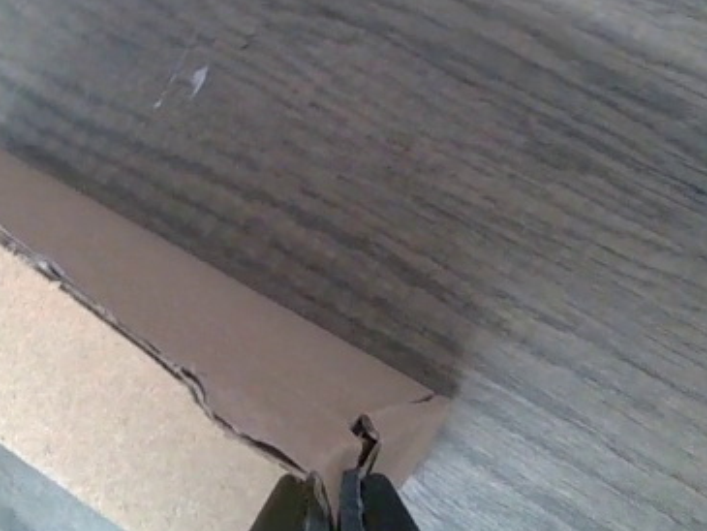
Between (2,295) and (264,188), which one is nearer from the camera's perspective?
(2,295)

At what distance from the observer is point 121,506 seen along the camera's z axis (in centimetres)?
11.3

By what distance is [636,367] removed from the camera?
0.227 meters

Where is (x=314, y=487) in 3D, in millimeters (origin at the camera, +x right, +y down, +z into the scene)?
(-5, 26, 88)

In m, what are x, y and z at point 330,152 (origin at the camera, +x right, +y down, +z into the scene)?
(-0.008, -0.038, 0.256)

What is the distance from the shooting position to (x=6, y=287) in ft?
0.403

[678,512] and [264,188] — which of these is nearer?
[678,512]

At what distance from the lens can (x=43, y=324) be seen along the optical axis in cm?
12.1

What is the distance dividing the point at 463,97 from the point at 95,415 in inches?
6.71

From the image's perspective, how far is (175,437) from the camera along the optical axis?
0.366 ft

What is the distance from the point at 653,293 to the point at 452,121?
3.22 inches

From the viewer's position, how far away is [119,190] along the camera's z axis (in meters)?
0.273

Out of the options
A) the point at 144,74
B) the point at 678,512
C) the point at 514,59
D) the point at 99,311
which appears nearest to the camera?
the point at 99,311

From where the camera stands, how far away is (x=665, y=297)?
0.228m

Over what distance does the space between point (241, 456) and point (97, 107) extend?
206 millimetres

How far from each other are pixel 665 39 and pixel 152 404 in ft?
0.650

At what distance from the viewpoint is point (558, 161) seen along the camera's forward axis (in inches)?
9.40

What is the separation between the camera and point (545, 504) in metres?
0.229

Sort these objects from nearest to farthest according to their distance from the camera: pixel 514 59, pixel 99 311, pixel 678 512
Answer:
pixel 99 311, pixel 678 512, pixel 514 59

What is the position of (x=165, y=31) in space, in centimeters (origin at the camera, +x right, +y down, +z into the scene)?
(-7.0, -8.7, 27.5)

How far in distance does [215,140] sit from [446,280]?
9.5cm

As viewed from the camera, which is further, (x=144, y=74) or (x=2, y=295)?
(x=144, y=74)

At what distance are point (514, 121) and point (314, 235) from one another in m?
0.075
